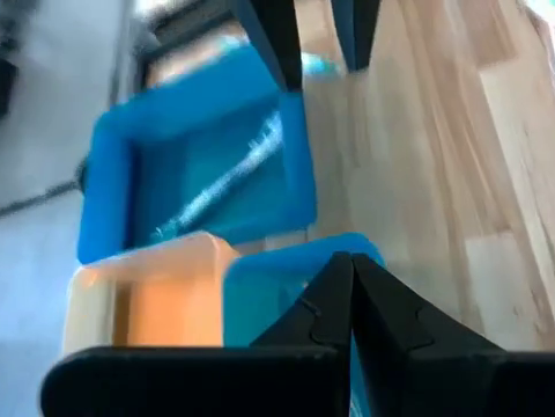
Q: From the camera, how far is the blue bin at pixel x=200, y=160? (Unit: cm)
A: 45.1
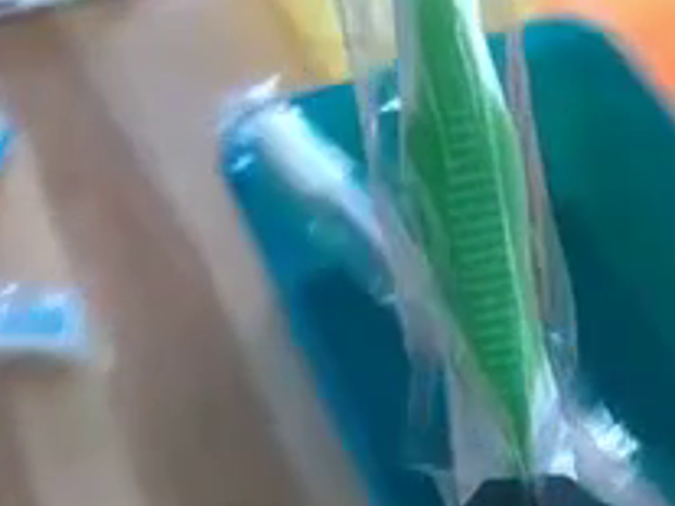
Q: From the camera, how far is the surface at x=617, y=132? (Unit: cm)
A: 32.8
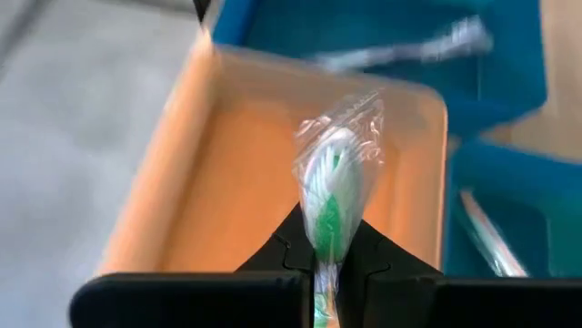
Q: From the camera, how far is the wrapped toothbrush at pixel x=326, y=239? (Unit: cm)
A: 7.2
